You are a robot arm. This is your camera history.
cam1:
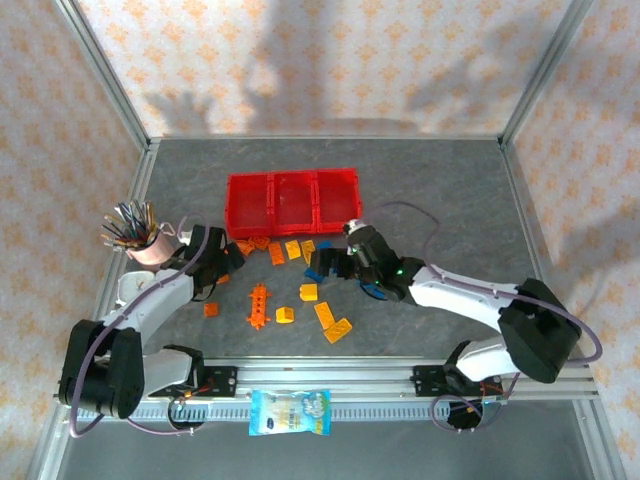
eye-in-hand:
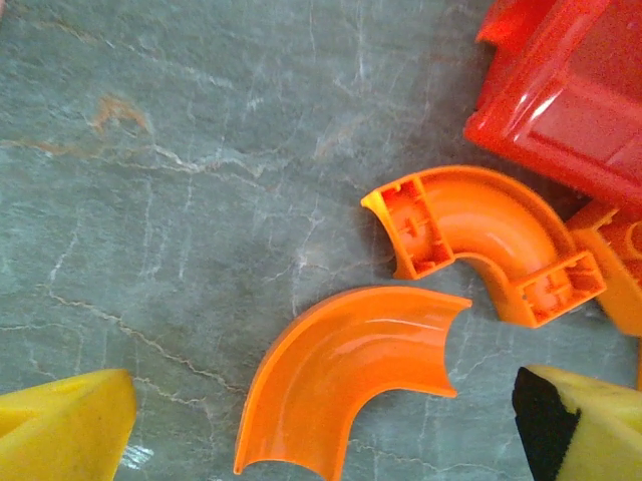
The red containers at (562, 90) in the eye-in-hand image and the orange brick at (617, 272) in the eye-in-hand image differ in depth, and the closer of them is the red containers.
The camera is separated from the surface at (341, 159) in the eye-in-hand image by 14.4 cm.
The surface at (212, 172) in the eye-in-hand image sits 13.6 cm from the camera.
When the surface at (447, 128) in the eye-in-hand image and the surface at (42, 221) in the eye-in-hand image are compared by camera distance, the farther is the surface at (447, 128) in the eye-in-hand image.
